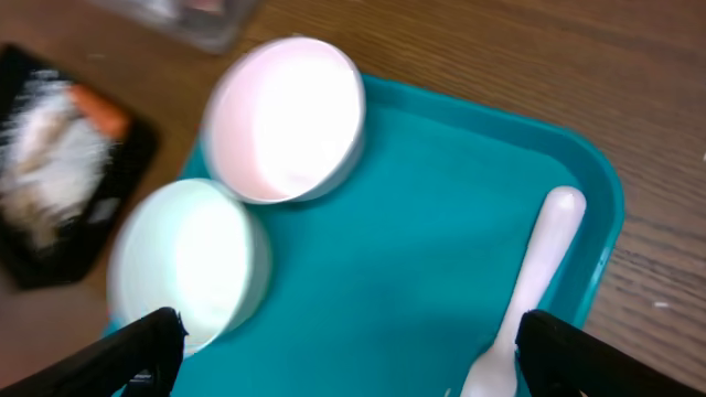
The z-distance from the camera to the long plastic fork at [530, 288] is 0.206 metres.
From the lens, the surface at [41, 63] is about 0.427 metres away.
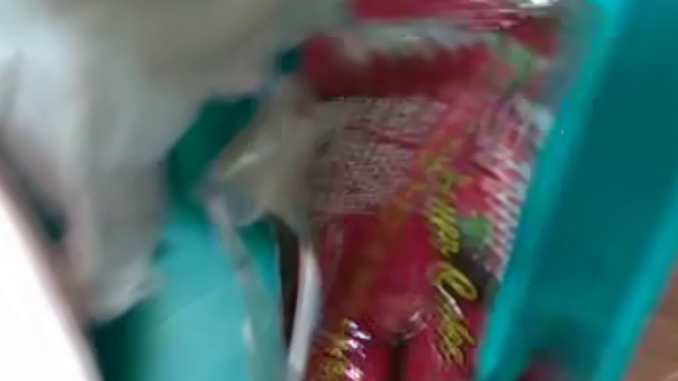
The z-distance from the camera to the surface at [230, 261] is 0.116 metres.
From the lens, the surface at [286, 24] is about 0.100 metres away.
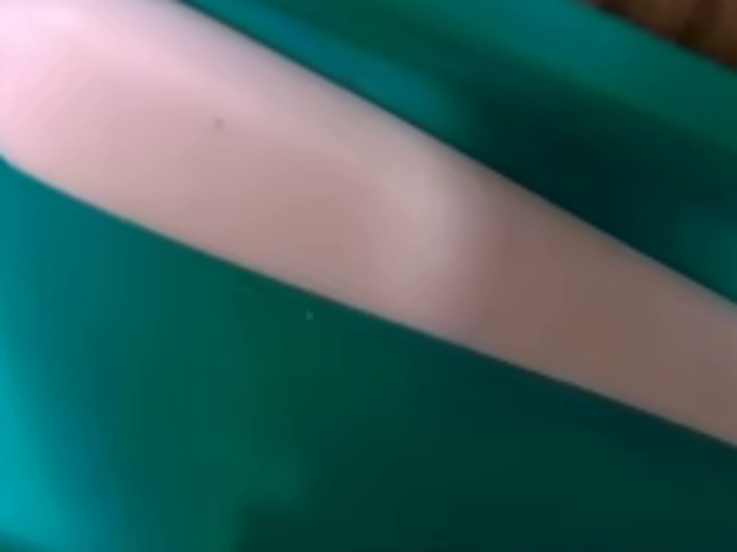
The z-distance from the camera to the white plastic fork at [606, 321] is 0.107 metres.
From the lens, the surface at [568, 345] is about 0.109 metres away.
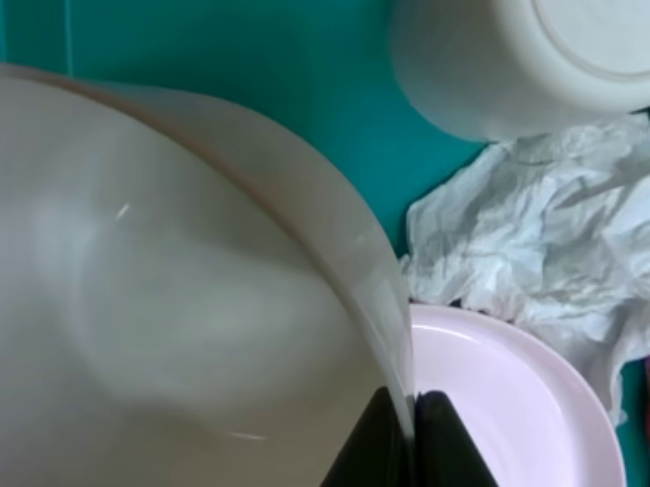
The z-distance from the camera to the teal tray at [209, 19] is 0.181 metres.
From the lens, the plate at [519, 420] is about 0.209 metres away.
